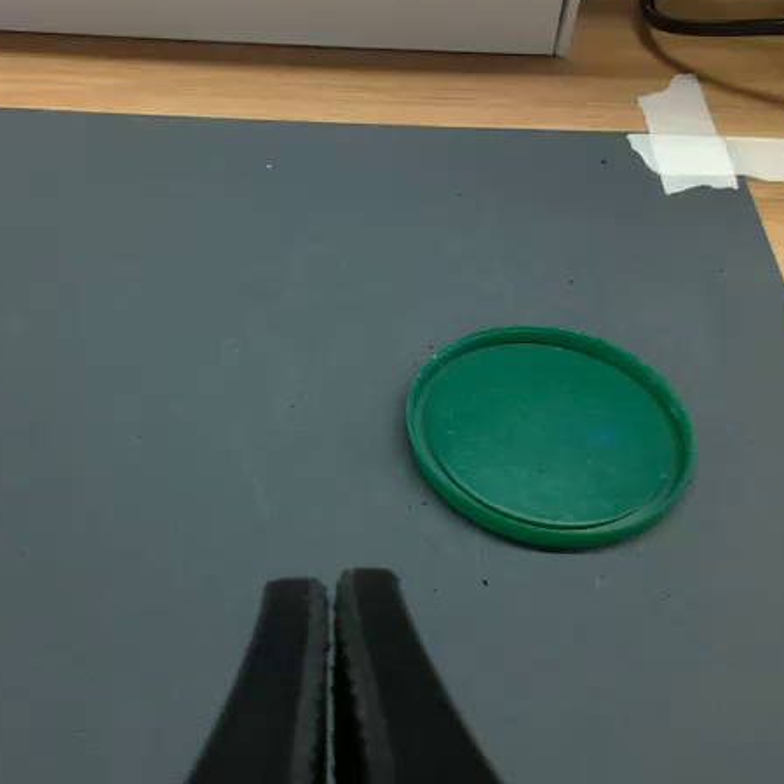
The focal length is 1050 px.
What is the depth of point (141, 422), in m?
0.337
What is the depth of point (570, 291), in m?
0.379
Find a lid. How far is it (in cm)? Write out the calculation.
Location: (549, 436)
Endpoints: (409, 394), (688, 478)
Apparent size = sqrt((688 - 409)**2 + (478 - 394)**2) = 291 px
Real size ~ 8.5 cm
Depth = focal length * real size / apparent size = 1050 * 8.5 / 291 = 30.7 cm
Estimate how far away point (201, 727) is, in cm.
26.3
